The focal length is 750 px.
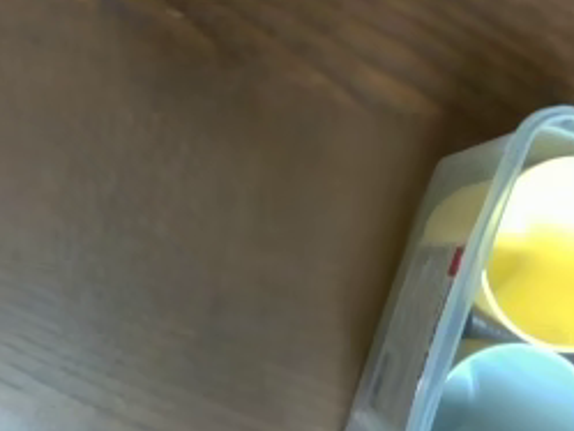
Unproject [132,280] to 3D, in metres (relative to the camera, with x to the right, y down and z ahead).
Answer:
(-0.073, 0.030, 0.347)

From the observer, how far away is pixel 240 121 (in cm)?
35.9

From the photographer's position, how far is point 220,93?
14.05 inches

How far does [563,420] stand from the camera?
0.318 metres

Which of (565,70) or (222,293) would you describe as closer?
(222,293)

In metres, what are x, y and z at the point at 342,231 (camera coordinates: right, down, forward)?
(0.026, 0.008, 0.371)

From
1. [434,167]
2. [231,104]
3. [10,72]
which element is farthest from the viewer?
[434,167]

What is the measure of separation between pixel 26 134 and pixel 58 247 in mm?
54

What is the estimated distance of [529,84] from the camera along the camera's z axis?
395 millimetres

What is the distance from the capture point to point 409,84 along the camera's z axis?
380 millimetres

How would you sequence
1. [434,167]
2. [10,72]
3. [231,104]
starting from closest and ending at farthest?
[10,72] < [231,104] < [434,167]

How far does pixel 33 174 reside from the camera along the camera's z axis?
13.21 inches

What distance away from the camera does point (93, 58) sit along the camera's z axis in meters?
0.342

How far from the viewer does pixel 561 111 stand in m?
0.288

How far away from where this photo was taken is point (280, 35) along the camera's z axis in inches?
14.33

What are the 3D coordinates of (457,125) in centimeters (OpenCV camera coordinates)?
(8.3, -4.4, 38.6)

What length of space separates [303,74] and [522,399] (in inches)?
6.97

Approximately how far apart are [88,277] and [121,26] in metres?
0.118

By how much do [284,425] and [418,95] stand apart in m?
0.175

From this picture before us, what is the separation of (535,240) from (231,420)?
0.529 ft

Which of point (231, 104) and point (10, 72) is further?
point (231, 104)

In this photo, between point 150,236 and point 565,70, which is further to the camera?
point 565,70

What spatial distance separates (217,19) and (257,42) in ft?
0.071
